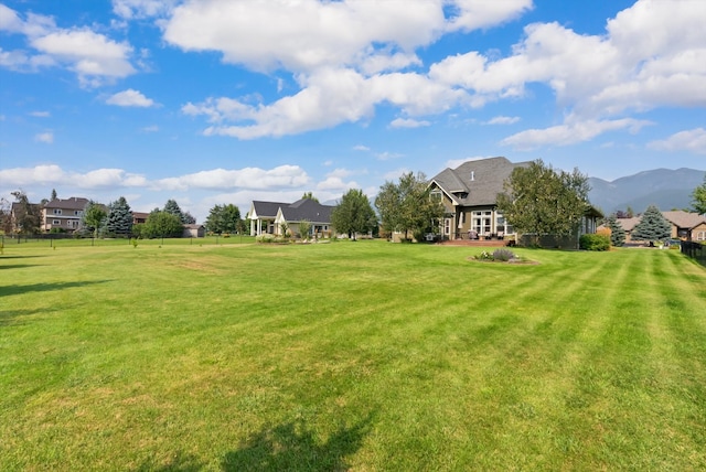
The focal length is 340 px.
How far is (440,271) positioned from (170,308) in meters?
10.9

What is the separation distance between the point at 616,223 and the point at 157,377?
2990 inches

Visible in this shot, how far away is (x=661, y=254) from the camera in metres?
28.4

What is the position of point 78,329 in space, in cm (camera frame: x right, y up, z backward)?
(-556, -189, -696)

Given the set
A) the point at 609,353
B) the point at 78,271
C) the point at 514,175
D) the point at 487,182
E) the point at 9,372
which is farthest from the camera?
the point at 487,182

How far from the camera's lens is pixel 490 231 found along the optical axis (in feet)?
119

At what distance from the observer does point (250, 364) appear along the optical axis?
5.39m

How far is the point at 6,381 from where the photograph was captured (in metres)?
4.73

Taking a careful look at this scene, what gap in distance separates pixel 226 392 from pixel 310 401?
116 centimetres

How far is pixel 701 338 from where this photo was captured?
22.5 feet

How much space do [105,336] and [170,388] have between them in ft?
9.68

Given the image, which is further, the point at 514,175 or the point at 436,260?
the point at 514,175

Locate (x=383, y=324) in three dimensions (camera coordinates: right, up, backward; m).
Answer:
(0.66, -1.92, -7.43)

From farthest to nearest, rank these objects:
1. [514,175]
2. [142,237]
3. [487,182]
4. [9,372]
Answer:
[142,237] > [487,182] > [514,175] > [9,372]

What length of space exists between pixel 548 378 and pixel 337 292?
658cm

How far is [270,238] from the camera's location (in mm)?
43438

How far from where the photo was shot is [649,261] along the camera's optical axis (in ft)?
70.4

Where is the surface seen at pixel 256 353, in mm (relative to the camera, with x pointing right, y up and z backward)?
(-1637, -1992, -5816)

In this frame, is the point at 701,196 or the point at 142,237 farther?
the point at 142,237

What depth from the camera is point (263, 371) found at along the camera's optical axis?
5168 millimetres

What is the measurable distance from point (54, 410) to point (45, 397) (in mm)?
449

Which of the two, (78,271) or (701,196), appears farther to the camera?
(701,196)

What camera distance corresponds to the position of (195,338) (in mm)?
6496
